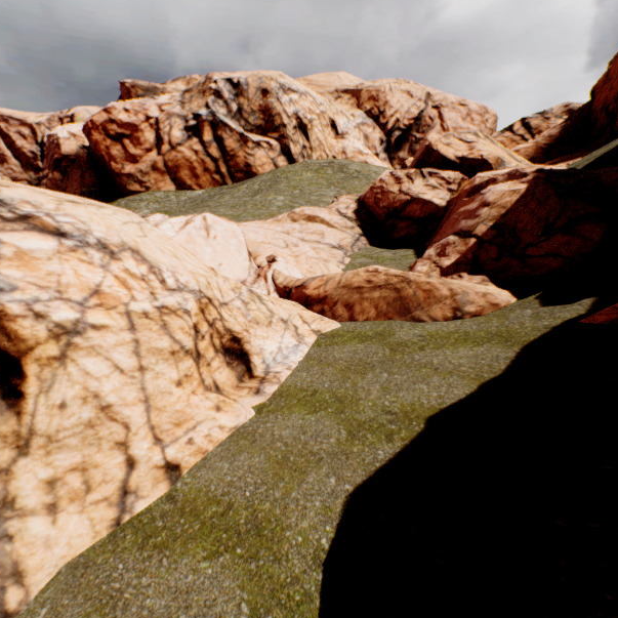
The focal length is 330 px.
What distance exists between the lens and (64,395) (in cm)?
540

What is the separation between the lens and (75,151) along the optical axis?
45.5 m

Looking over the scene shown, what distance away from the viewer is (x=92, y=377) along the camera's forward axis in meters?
5.68

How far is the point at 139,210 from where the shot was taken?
3679 cm

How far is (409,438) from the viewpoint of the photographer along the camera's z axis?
19.2ft

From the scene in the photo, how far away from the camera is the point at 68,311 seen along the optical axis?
5604mm

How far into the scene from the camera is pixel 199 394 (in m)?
7.08

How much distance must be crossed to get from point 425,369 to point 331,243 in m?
13.2

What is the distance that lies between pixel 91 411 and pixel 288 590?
13.5 feet

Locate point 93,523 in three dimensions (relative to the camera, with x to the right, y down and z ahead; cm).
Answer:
(-349, 348, 542)

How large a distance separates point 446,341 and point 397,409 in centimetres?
273

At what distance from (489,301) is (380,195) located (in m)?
13.4

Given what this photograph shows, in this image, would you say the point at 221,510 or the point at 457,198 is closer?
the point at 221,510

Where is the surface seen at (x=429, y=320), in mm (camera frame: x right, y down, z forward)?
(3572, 329, 9628)

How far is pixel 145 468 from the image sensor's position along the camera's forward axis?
591cm

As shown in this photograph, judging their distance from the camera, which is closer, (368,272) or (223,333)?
(223,333)

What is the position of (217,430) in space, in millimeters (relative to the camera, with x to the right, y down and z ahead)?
(-1900, 2546, 6916)

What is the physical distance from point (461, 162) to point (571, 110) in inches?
2261

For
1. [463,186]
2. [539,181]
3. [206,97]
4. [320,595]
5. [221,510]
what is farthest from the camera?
[206,97]

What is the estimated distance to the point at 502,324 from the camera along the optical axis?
8486 millimetres

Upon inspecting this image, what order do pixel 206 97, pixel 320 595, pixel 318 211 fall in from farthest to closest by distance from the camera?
pixel 206 97 → pixel 318 211 → pixel 320 595

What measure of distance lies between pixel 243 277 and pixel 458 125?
64.9 metres

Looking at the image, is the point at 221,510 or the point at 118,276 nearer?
the point at 221,510
